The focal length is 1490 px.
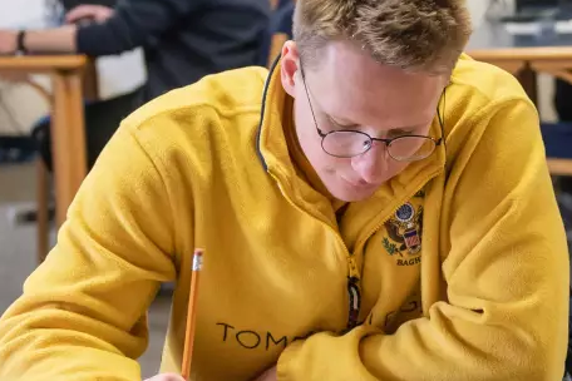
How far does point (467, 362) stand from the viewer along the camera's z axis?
4.87 ft

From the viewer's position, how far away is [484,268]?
154 cm

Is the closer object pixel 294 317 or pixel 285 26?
pixel 294 317

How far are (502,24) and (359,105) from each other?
10.8 ft

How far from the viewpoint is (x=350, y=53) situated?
1.40 meters

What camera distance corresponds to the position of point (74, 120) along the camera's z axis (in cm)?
387

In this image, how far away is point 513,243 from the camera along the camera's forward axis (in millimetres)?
1538

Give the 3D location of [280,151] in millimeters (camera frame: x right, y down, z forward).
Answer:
(-6, -41, 1554)

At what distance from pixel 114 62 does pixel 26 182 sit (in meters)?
0.82

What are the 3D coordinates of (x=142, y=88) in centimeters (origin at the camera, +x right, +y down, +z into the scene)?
(-42, -30, 430)

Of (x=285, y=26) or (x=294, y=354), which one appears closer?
(x=294, y=354)

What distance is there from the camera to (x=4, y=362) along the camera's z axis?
4.78 ft

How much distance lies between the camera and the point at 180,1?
13.3 ft

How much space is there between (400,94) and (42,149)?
312 cm

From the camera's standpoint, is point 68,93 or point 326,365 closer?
point 326,365

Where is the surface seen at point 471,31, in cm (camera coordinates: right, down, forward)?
(18, -15, 145)

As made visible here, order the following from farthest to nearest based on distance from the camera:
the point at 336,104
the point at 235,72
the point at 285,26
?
the point at 285,26 > the point at 235,72 > the point at 336,104

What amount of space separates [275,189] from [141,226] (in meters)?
0.15

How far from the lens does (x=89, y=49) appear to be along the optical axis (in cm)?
395

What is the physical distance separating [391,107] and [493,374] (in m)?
0.29

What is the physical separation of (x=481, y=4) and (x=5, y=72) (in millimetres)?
2979

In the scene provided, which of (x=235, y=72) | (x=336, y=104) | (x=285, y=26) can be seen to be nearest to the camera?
(x=336, y=104)

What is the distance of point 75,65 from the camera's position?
383cm
